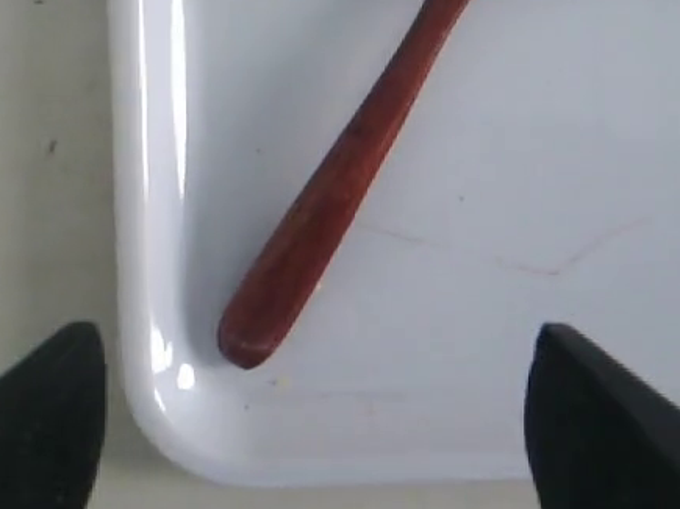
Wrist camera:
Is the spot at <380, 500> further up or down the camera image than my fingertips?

down

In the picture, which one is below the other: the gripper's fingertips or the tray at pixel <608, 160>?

the gripper's fingertips

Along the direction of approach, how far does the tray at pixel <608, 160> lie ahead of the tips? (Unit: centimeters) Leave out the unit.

8.0

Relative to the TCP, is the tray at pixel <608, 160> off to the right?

yes

